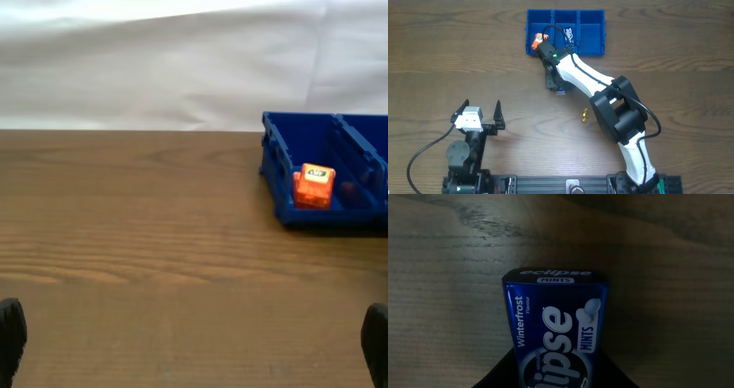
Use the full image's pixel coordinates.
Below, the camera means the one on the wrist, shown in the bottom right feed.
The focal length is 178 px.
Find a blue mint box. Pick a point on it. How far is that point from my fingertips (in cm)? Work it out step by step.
Where the fingertips would meet: pixel (560, 346), depth ≈ 9.9 cm
Blue mint box: pixel (555, 328), depth ≈ 6.3 cm
Forward = object depth − fingertip depth = 6.3 − 9.9 = -3.6 cm
Right of the fingertips ≈ -0.2 cm
Down from the fingertips ≈ -1.8 cm
Total distance = √(forward² + right² + down²) = √((-3.6)² + (-0.2)² + (-1.8)²) = 4.0 cm
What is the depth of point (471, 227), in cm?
7.4
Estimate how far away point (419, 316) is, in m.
0.088
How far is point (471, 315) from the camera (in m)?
0.088
